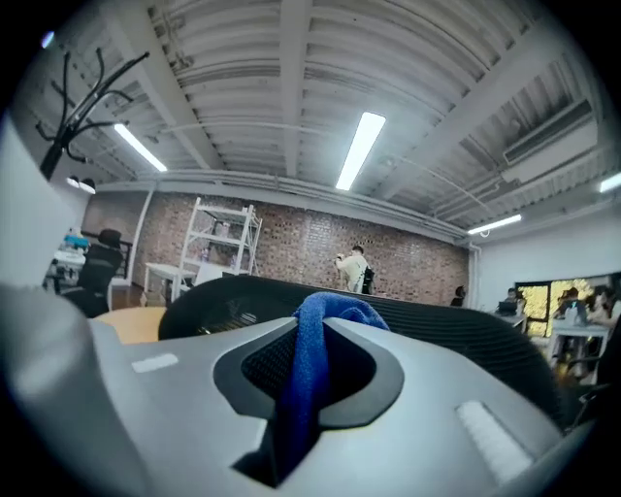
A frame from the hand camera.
- distance to the spot at (440, 246) minus distance to the spot at (229, 142): 1.00 m
- distance from camera to the spot at (350, 203): 2.60 m
- the spot at (310, 196) z-depth: 2.80 m
- the spot at (294, 201) depth value: 2.76 m
- depth order the spot at (400, 290) vs the spot at (364, 152) - farther: the spot at (400, 290)
- Euclidean distance the spot at (229, 142) to the spot at (400, 290): 4.19 m
- line length the spot at (350, 203) to the spot at (364, 152): 1.36 m
